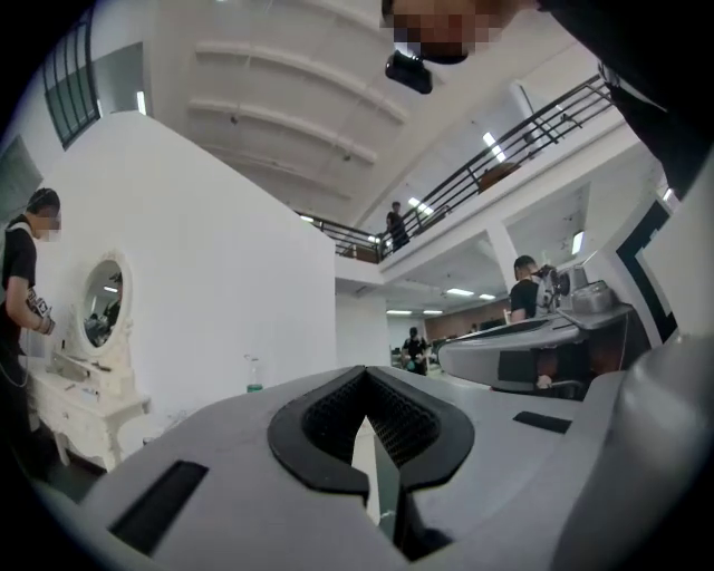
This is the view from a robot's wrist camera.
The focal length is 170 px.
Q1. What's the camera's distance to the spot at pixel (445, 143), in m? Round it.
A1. around 2.8 meters

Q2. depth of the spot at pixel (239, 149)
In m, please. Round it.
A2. around 3.2 meters

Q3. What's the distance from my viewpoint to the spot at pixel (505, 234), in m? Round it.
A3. around 1.7 meters

